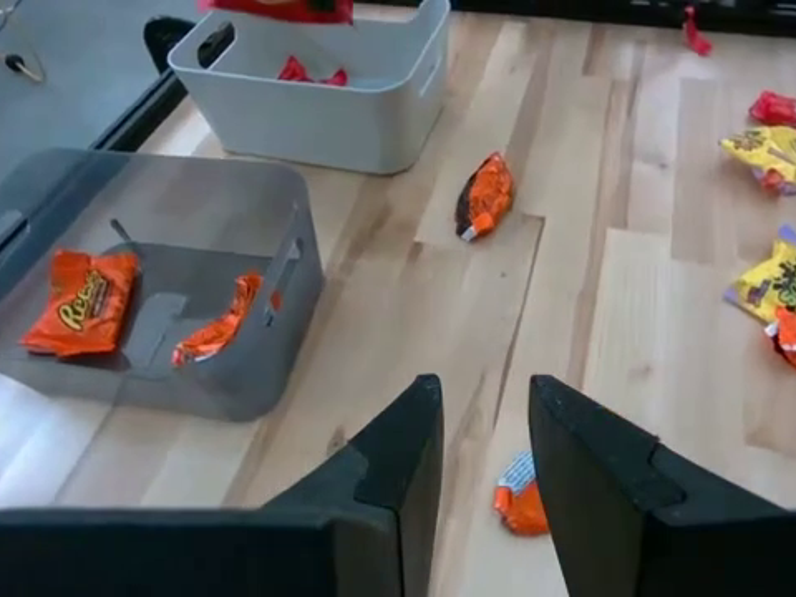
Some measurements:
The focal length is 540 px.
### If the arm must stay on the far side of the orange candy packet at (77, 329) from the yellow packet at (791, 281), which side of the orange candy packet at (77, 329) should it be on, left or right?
Left.

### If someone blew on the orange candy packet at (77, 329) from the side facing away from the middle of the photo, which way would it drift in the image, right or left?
Right.

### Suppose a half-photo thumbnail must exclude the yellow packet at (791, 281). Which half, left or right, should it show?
Left.

